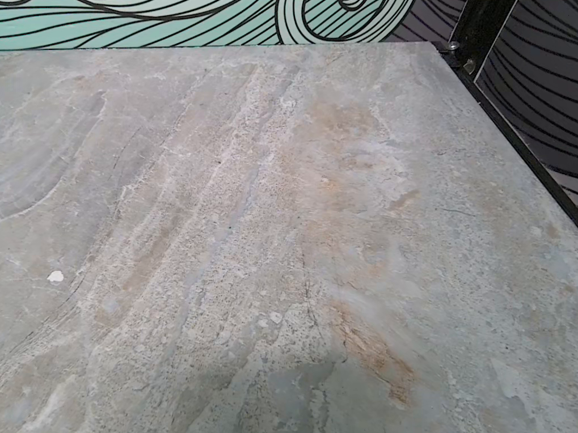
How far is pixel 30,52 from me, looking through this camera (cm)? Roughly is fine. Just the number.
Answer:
34
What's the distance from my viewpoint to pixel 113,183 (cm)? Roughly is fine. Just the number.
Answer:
24
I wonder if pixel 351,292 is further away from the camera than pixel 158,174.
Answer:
No
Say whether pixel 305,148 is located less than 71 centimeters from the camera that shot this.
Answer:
Yes
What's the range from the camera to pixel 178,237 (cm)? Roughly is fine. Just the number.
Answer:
22
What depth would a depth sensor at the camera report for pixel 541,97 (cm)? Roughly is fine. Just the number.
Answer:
40
